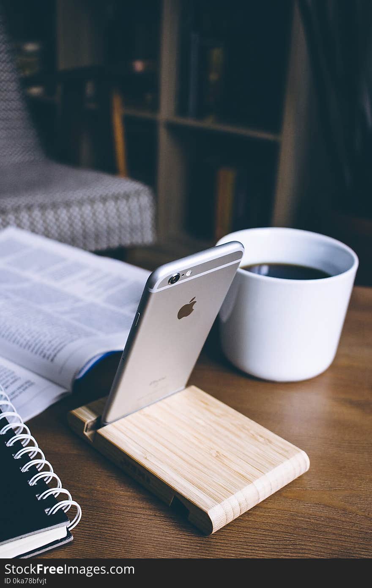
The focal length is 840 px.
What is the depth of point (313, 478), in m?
0.472
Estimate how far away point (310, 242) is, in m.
0.601
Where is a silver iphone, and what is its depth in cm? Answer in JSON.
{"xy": [171, 327], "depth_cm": 46.8}
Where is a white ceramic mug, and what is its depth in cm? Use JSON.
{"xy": [287, 305], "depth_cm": 52.2}
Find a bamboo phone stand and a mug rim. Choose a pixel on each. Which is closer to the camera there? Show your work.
Bamboo phone stand: pixel (195, 454), depth ≈ 46.5 cm
Mug rim: pixel (297, 231), depth ≈ 61.3 cm
Comparison: 46.5 < 61.3
Answer: bamboo phone stand
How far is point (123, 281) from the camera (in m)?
0.673
